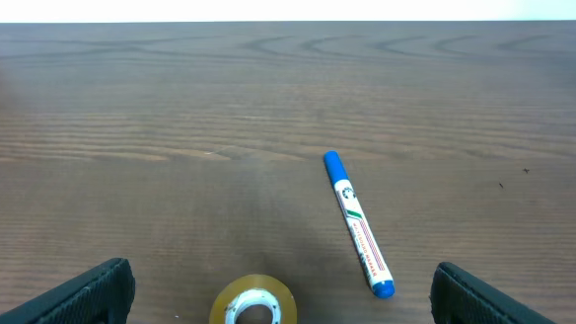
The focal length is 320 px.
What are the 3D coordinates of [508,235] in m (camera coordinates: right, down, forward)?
(0.181, 0.061, 0.265)

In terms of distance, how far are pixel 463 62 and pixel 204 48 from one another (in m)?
0.382

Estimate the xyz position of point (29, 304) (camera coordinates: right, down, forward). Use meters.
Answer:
(-0.054, 0.029, 0.064)

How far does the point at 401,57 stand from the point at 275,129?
0.245 m

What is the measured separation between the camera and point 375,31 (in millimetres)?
536

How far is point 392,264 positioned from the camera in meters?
0.246

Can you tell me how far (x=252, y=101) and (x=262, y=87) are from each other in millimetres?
33

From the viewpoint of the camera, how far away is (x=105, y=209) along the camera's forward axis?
278mm

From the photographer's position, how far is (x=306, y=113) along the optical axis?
0.379 meters

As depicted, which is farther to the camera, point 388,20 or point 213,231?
point 388,20

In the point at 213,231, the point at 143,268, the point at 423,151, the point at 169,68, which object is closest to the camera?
the point at 143,268

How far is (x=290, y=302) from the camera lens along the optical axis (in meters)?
0.208

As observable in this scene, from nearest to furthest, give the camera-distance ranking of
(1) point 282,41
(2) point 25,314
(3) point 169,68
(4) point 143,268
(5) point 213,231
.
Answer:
(2) point 25,314, (4) point 143,268, (5) point 213,231, (3) point 169,68, (1) point 282,41

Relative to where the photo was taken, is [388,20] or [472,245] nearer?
[472,245]

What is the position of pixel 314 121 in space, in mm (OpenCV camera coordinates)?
(30, -47, 369)

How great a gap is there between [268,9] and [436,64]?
0.290 meters

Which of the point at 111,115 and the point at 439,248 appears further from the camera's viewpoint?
the point at 111,115

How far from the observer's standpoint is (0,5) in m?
0.539

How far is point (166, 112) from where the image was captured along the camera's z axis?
0.378 metres

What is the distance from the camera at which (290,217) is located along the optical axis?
0.275m

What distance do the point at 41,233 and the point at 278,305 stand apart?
210 mm

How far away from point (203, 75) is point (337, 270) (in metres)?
0.318

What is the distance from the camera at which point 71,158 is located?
1.056 ft
